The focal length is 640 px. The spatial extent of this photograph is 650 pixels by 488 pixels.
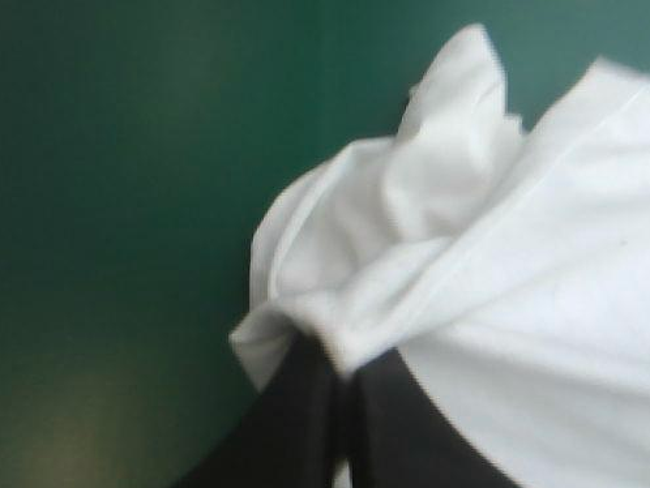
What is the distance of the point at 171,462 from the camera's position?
0.267m

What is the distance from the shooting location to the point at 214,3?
323 millimetres

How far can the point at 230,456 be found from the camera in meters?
0.077

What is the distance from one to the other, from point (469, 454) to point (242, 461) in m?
0.026

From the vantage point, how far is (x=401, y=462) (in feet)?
0.245

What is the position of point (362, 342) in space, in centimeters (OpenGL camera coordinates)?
(0.6, -1.6, -10.6)

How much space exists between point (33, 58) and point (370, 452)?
0.304 m

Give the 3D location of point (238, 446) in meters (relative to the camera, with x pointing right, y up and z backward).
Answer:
(-0.010, -0.024, -0.079)

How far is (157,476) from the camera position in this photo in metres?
0.266

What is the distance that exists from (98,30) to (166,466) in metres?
0.208

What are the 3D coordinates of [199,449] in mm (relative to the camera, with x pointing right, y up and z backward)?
(-50, -82, -268)

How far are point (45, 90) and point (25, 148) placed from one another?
3.0cm

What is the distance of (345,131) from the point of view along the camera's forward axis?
0.989ft

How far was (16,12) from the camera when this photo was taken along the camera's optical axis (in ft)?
1.063

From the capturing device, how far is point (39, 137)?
0.306m

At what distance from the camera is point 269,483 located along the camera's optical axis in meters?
0.071

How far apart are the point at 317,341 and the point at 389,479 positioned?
3.7cm
